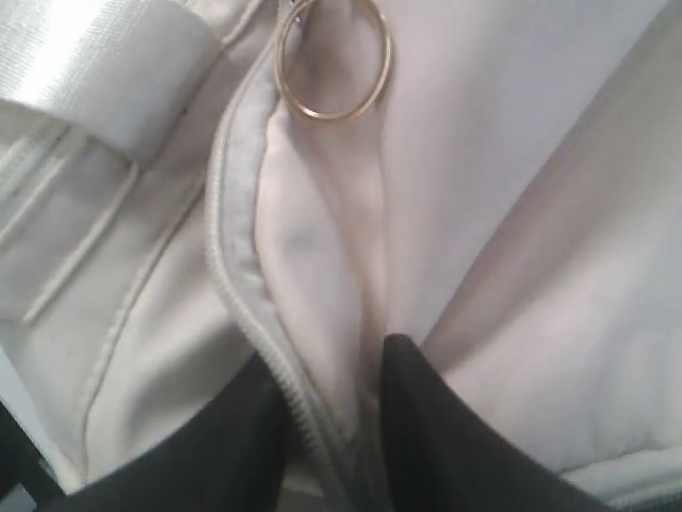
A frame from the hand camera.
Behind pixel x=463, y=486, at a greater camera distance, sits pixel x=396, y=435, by 1.3 inches.
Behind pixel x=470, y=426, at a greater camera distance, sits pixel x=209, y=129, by 2.0 inches.
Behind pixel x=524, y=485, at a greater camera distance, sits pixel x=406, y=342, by 1.9 inches.
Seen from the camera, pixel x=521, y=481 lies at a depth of 2.6 inches.
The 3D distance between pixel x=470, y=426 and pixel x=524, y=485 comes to 0.6 inches.
